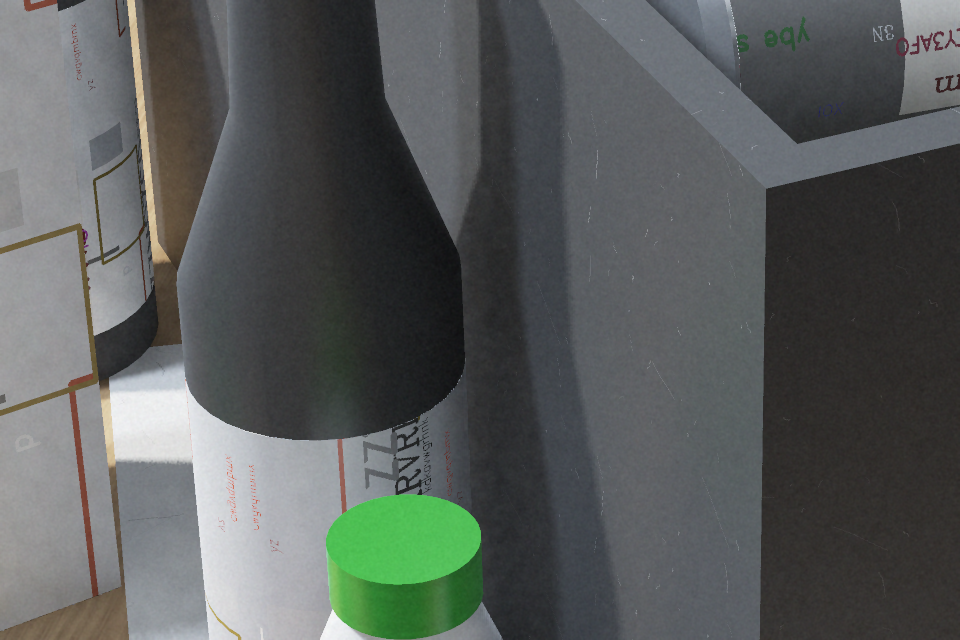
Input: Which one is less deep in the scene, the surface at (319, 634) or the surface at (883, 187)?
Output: surface at (883, 187)
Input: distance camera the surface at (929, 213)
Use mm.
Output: 568
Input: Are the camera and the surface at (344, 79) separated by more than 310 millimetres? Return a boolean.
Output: true
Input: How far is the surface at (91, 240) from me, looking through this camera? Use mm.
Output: 898
